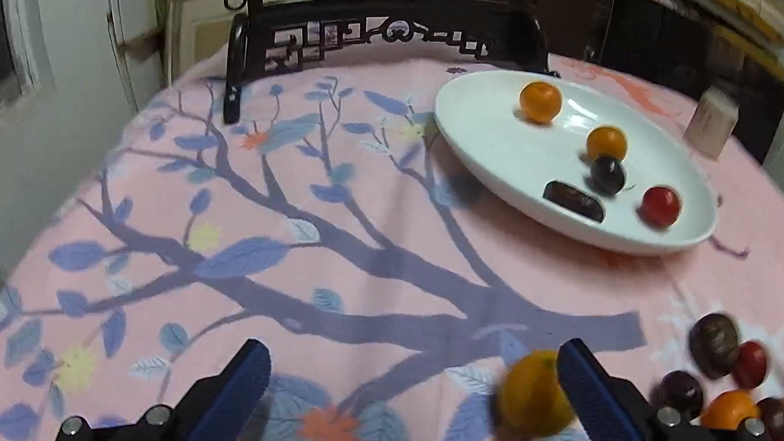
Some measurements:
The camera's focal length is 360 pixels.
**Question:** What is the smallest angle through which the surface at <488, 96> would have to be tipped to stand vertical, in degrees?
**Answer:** 57

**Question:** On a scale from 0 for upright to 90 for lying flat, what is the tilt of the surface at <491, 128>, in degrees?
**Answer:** 82

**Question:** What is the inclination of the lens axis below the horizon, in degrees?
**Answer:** 44

